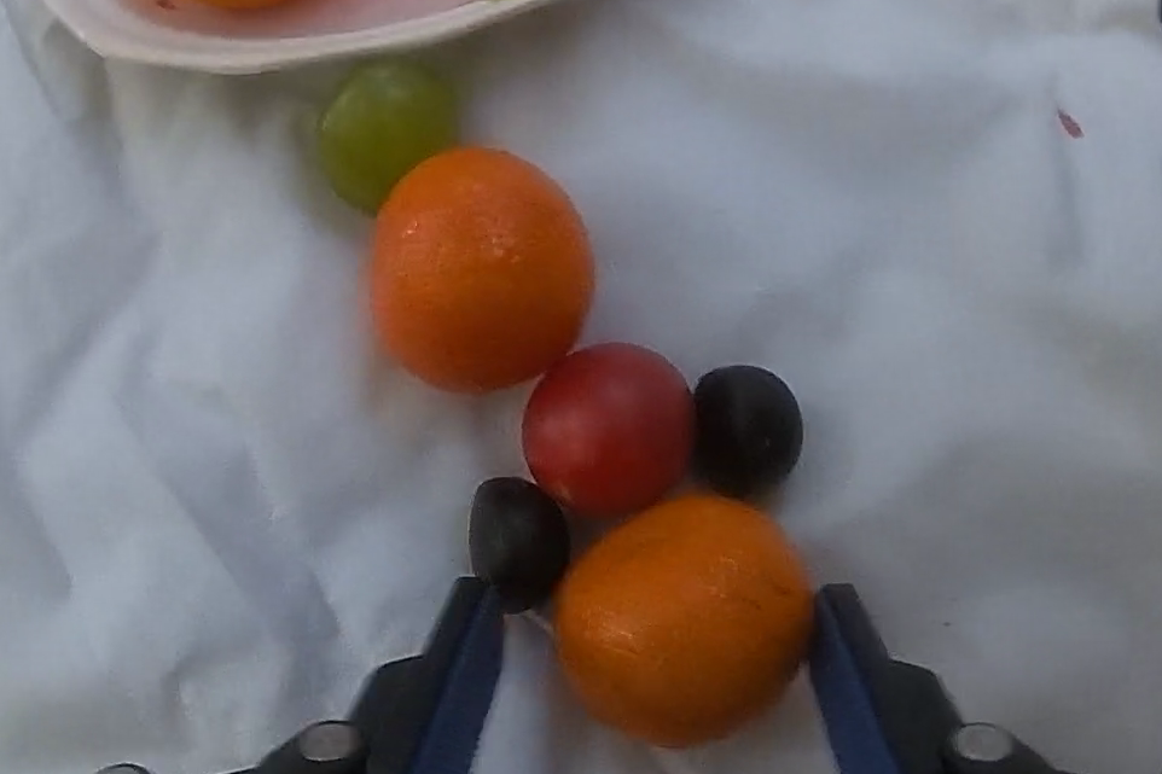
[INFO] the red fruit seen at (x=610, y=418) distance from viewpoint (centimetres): 13
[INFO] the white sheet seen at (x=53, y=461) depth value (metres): 0.11
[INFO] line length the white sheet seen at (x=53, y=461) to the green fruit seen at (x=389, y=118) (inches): 4
